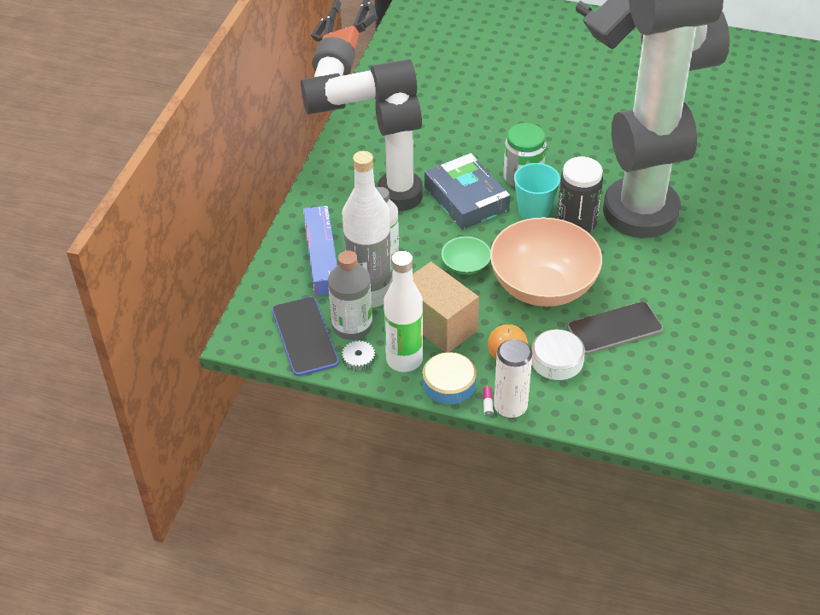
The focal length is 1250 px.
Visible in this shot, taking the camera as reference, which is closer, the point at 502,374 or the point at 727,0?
the point at 502,374

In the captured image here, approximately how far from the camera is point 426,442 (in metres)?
2.700

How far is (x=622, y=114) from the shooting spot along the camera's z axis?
210.0cm

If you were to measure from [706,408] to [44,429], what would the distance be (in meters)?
1.485

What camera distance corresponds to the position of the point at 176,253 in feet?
7.538

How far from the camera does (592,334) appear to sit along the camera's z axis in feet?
6.761

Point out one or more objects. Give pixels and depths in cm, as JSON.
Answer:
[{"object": "box", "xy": [466, 191], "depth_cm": 225.2}]

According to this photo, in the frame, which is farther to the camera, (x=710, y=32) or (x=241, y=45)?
(x=241, y=45)

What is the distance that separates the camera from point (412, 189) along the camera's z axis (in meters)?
2.265

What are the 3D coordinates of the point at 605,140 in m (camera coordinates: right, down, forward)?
(0.375, -0.320, 2.404)

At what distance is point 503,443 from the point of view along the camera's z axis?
2.696m

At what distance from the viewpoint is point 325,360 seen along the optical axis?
2.029 metres

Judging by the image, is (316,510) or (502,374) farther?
(316,510)

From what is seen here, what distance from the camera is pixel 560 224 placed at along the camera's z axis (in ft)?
7.091

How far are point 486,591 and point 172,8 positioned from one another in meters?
2.173

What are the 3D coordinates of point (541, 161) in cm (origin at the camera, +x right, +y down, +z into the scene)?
(24.0, -26.5, 227.7)

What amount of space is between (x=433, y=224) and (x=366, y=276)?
11.56 inches

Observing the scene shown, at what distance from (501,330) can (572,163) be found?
1.161 ft
